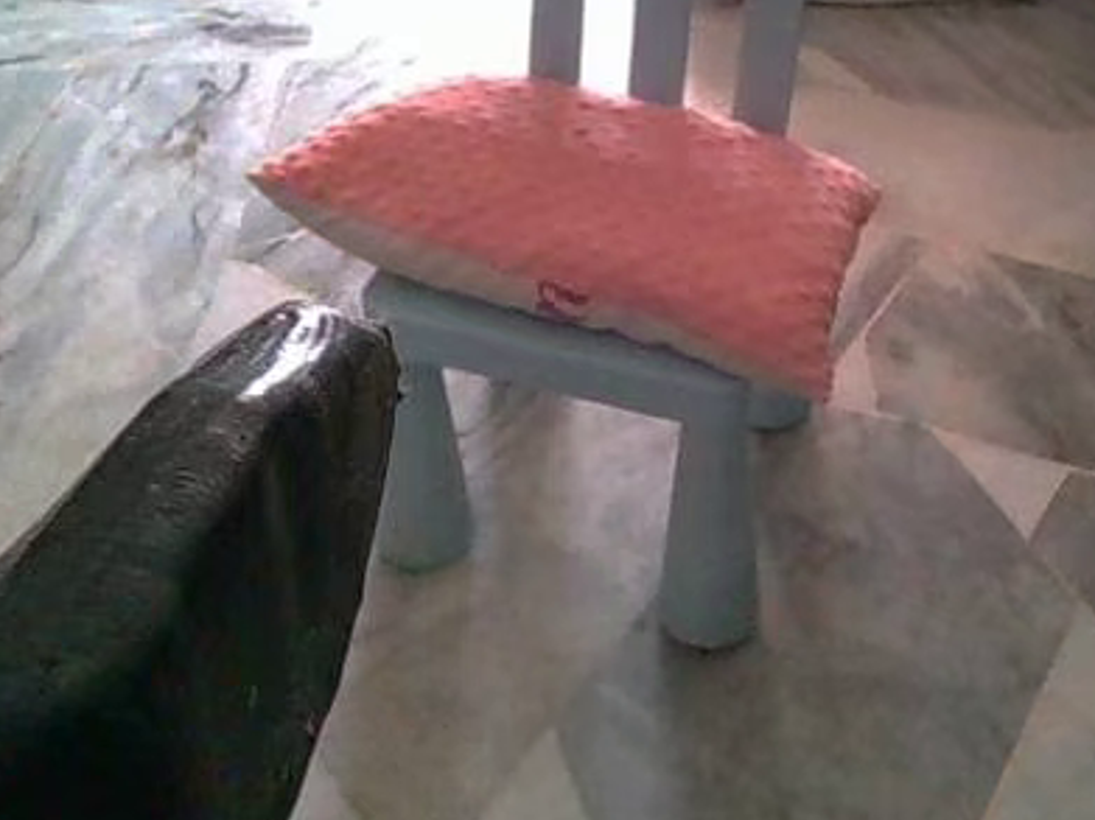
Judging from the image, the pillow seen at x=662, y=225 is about 0.396 m long.
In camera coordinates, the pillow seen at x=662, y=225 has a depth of 0.785 m.
